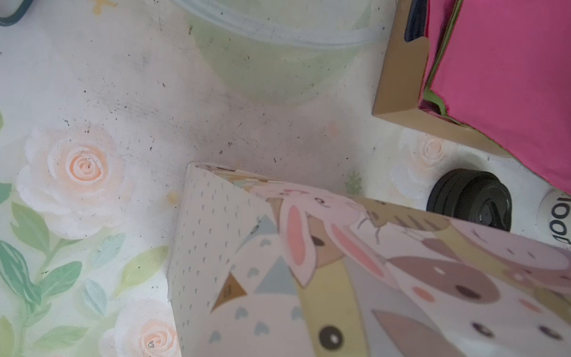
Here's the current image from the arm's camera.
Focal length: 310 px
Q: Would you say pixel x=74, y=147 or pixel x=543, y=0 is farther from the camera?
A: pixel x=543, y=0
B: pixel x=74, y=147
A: A
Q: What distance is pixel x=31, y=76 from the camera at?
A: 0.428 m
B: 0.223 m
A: B
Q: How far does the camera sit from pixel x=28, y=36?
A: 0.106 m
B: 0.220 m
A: B
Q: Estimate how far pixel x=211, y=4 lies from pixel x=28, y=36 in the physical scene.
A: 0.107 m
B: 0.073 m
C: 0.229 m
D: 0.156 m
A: D
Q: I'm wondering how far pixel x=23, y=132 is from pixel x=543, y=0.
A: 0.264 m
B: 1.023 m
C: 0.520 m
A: C
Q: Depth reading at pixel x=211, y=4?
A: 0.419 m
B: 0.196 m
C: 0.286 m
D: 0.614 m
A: C
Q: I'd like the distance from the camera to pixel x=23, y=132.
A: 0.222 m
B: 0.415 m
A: A
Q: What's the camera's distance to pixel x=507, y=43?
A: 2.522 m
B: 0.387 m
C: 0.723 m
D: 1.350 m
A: B
